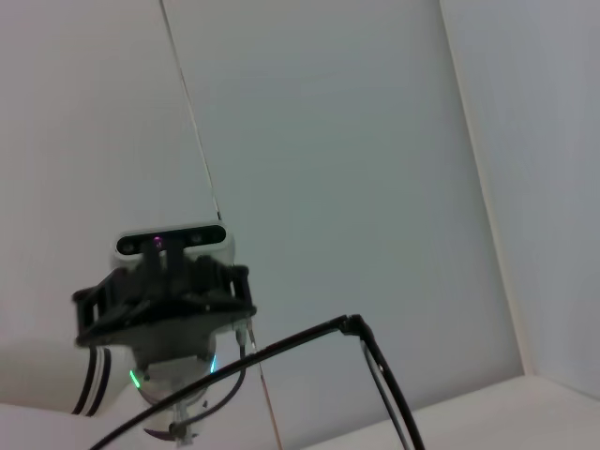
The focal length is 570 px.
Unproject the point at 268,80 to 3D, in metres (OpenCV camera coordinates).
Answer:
(-0.051, -0.197, 0.766)

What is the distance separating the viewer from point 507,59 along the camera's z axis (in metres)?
0.725

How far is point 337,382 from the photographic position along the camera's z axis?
32.21 inches

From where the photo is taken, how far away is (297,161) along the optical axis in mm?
781

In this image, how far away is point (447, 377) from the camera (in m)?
0.844

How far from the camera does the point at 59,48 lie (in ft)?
2.359

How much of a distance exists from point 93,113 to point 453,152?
49.3 cm

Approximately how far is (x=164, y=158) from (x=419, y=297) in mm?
409

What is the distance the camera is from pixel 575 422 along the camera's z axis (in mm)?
695

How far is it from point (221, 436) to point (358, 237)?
0.337 m

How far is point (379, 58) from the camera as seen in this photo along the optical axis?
78.9 centimetres

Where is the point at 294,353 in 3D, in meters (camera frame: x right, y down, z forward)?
(-0.016, 0.181, 0.804)

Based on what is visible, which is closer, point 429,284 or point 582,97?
point 582,97

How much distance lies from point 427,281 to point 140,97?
0.472 meters

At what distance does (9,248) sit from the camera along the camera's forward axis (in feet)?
2.386

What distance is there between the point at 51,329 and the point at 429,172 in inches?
21.88

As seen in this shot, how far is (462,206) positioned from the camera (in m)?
0.828

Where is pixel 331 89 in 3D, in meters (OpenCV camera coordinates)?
(0.034, -0.188, 0.782)

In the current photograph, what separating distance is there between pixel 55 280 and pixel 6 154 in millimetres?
171
